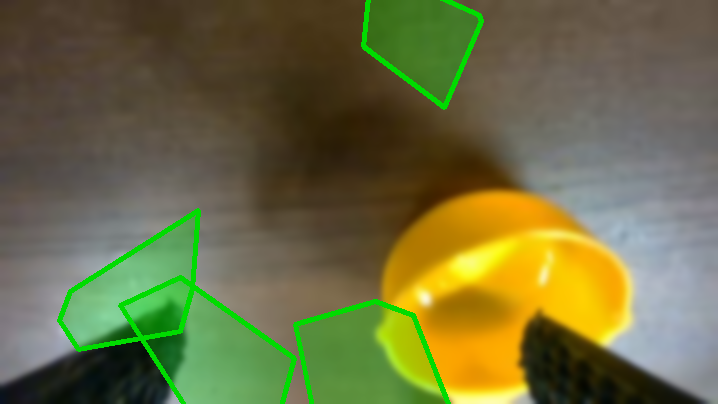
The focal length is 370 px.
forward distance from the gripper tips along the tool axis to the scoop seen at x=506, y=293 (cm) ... 2.8
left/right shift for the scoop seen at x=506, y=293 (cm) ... 5.1 right
